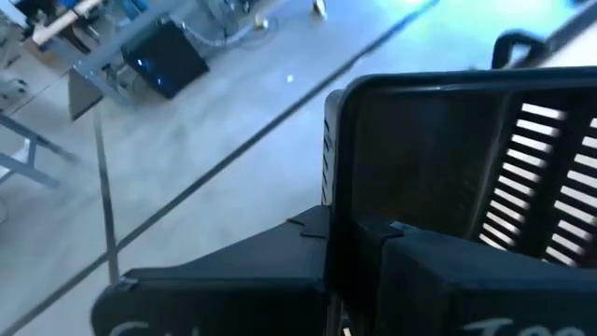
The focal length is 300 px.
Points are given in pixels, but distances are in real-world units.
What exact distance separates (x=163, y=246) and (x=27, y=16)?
2226 millimetres

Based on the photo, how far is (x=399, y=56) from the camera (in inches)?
71.31

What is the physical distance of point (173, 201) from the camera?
1823mm

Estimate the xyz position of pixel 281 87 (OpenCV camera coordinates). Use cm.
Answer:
(-13.3, -56.3, 204.1)

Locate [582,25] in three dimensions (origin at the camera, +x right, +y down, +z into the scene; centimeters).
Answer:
(44.9, -23.1, 47.8)

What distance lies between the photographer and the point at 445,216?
166 mm

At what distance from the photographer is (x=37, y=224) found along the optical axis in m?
2.251

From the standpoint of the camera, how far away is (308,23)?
7.730 ft

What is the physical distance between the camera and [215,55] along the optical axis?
2629mm

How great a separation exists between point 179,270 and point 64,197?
2923mm

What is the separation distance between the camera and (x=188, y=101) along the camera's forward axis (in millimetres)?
2393

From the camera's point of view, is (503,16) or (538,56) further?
(503,16)

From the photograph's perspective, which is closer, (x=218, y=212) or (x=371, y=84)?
(x=371, y=84)

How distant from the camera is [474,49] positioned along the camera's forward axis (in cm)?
162.8

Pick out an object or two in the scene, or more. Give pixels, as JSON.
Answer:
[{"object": "black basket", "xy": [334, 188]}]

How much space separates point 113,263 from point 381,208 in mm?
1991

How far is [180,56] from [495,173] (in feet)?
8.588

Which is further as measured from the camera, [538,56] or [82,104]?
[82,104]
